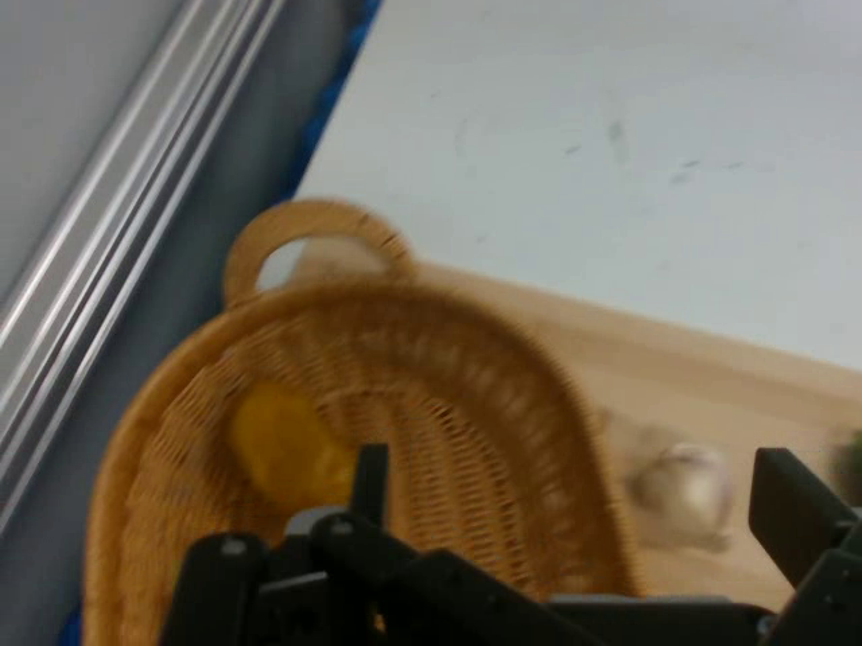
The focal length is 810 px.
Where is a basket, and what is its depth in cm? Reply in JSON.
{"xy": [472, 389], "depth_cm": 46.2}
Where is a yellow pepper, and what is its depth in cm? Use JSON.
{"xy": [283, 446], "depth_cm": 42.3}
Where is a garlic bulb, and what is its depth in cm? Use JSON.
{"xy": [680, 490], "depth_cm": 44.0}
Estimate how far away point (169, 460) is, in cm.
42.6
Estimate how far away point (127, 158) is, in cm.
48.1
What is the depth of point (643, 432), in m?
0.470
